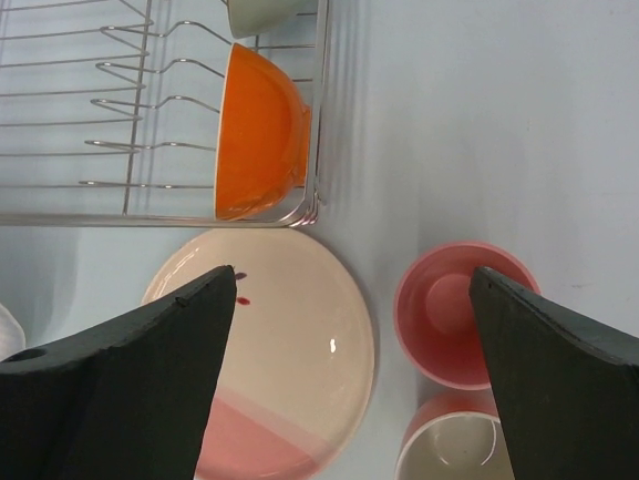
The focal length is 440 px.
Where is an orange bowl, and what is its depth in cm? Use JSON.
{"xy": [265, 120], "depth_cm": 24.4}
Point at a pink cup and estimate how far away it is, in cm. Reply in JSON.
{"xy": [434, 323], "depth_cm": 32.6}
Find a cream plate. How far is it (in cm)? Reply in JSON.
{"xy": [295, 384], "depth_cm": 34.2}
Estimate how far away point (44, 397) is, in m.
0.059
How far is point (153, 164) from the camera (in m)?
0.393
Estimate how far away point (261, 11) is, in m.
0.300
